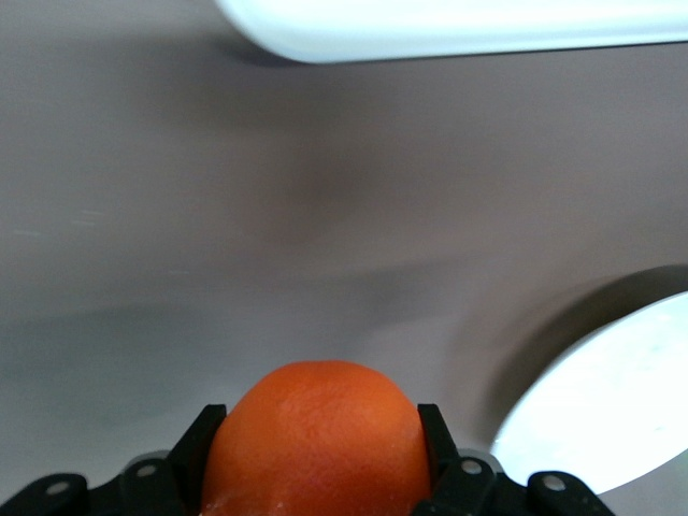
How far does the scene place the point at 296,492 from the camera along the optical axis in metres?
0.109

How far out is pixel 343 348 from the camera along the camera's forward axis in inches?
9.41

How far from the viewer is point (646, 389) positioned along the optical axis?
0.323 metres

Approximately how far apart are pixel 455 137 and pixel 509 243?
7.4 centimetres

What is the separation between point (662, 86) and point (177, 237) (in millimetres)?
240

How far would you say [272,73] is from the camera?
0.513 ft

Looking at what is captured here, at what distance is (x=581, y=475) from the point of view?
13.37 inches

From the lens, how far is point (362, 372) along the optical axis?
5.46 inches

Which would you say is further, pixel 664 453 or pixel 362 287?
pixel 664 453

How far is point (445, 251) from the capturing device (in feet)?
0.725

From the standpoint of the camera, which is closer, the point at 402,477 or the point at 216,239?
the point at 402,477

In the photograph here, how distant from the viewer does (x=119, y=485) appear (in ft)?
0.341

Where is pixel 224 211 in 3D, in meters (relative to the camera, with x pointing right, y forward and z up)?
(-0.053, 0.179, 0.022)

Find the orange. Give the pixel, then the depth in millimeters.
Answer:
(313, 441), 115 millimeters

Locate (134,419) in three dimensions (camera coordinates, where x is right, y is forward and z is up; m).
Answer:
(-0.117, 0.228, -0.087)

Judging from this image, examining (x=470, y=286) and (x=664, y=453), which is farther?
(x=664, y=453)

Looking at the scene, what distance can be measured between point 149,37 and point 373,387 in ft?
0.458

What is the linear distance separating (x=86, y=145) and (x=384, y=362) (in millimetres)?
188
